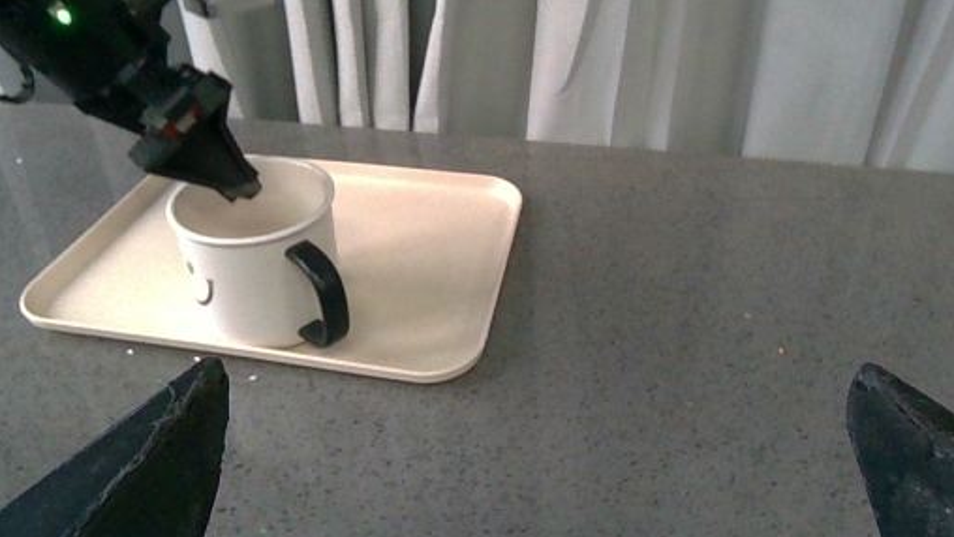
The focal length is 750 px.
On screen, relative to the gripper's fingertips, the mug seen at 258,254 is higher.
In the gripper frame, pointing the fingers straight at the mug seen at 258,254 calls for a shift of 0.127 m left and 0.151 m down.
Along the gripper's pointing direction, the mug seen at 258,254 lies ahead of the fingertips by 0.263 m.
